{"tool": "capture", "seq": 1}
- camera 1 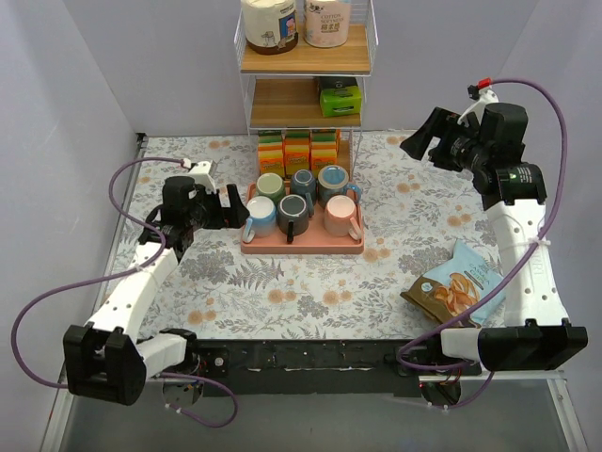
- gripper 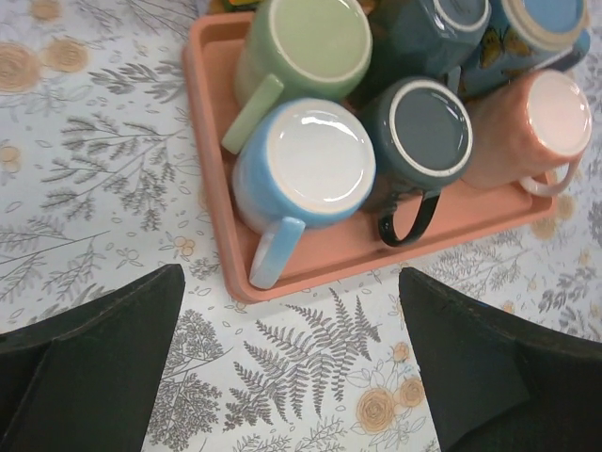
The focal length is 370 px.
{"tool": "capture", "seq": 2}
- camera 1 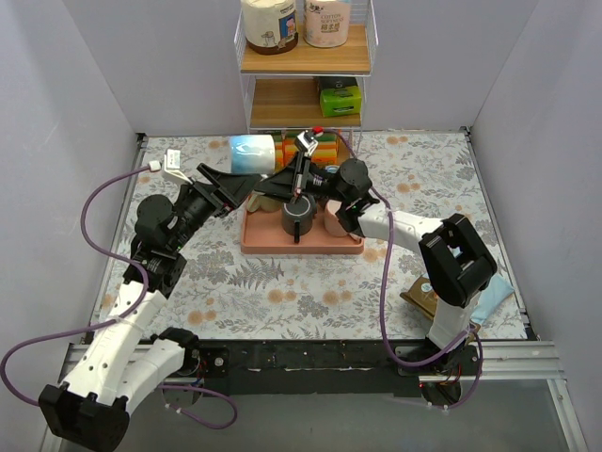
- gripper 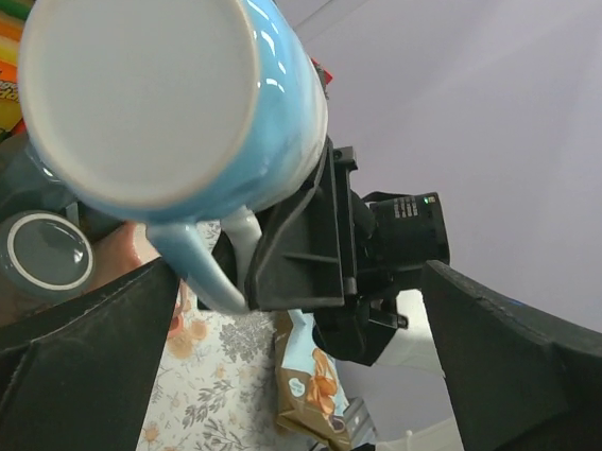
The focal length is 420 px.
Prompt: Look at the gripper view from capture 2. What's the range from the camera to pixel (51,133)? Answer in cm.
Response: 11.9

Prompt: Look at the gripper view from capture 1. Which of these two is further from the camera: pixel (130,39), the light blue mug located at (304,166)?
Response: pixel (130,39)

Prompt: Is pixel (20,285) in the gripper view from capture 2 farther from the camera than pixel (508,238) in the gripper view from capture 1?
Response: No

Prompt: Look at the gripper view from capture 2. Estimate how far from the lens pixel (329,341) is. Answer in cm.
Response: 34.1

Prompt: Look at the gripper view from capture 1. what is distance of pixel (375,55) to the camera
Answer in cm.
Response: 28.4

